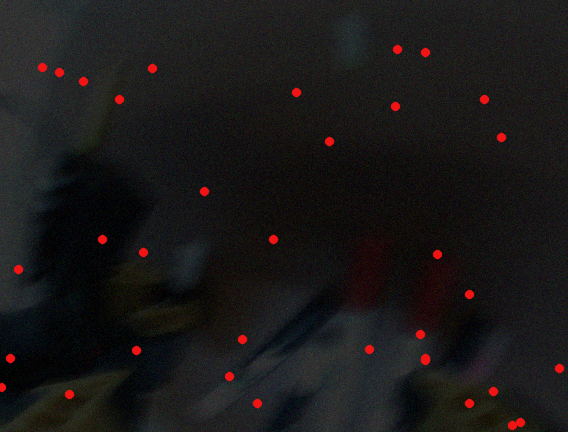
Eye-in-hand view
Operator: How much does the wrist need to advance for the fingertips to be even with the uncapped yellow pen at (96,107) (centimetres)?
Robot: The approach-axis offset between the TCP and the uncapped yellow pen at (96,107) is 25.4 cm.
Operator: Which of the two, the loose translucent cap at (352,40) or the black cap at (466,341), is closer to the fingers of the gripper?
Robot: Of the black cap at (466,341) and the loose translucent cap at (352,40), the fingertips are closer to the black cap.
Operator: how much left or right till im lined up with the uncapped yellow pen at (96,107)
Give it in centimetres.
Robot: In the left-right direction, the uncapped yellow pen at (96,107) is displaced from the claw by 21.3 cm to the left.
